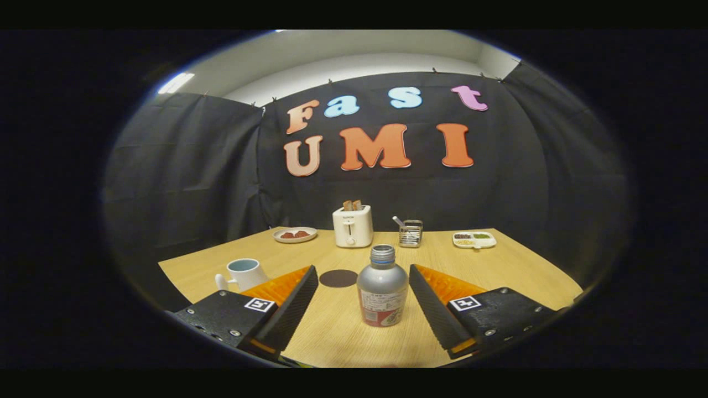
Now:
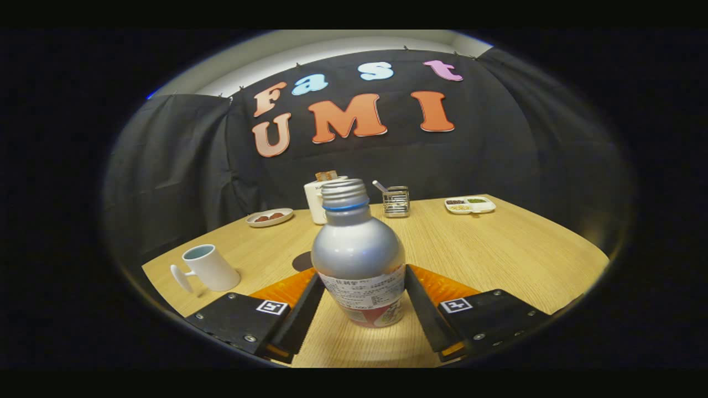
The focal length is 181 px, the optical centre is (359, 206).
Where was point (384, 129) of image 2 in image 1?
[408, 162]
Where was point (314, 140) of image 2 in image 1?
[343, 167]
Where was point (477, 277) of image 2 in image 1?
hidden
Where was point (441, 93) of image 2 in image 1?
[465, 126]
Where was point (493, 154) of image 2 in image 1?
[505, 190]
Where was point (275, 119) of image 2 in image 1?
[307, 140]
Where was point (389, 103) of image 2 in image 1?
[415, 135]
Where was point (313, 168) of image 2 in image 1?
[339, 192]
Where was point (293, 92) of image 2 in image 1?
[325, 113]
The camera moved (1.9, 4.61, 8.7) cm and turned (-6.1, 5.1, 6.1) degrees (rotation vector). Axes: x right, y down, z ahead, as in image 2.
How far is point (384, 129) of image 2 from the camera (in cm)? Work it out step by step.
Same point in image 1: (408, 162)
Lens distortion: too large to triangulate
Estimated depth ≈ 81.2 cm
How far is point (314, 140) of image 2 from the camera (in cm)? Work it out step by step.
Same point in image 1: (343, 167)
Lens distortion: too large to triangulate
Estimated depth ≈ 89.2 cm
